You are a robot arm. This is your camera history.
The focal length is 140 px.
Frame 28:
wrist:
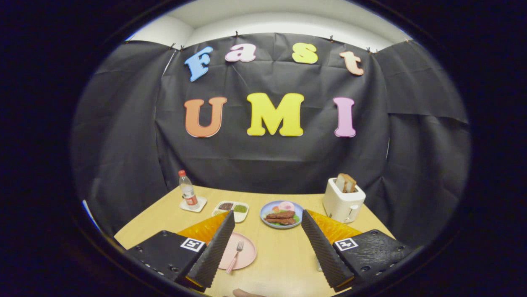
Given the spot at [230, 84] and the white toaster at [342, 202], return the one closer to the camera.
the white toaster at [342, 202]
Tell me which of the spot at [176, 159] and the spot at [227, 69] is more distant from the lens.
the spot at [176, 159]
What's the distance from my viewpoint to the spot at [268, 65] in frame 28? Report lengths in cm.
73.9 centimeters
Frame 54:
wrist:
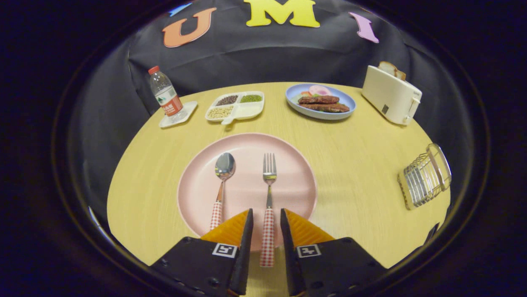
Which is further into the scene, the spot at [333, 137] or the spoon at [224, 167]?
the spot at [333, 137]
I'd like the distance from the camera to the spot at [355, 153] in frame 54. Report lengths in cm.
22.5 centimeters
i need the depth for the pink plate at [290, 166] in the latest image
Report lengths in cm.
21.2 centimeters
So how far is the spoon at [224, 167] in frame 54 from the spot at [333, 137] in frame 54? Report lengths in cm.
22.7 centimeters
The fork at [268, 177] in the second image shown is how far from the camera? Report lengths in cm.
20.6 centimeters
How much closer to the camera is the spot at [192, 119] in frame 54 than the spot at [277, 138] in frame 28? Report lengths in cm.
44.8 centimeters
